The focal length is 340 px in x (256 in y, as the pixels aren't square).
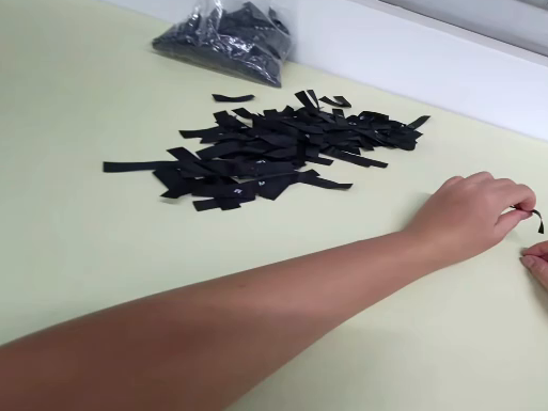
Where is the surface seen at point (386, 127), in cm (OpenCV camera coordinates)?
(14.3, -14.3, 46.0)

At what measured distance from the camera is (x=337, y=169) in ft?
1.30

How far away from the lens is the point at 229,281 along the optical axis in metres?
0.24

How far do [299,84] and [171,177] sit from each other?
0.980ft

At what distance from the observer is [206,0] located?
52.0 centimetres

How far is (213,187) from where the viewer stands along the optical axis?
37.5 cm

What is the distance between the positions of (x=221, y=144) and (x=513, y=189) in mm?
298

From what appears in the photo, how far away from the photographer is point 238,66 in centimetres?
53.4

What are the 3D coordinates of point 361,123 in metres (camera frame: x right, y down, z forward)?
(0.104, -0.142, 0.448)

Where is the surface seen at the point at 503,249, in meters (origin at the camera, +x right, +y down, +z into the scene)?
(0.217, 0.064, 0.295)

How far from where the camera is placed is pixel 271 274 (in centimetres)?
24.3

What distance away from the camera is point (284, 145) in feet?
1.31

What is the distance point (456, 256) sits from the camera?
0.807 ft

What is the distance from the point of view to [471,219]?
23.9 cm

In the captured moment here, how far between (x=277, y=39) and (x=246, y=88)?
118mm
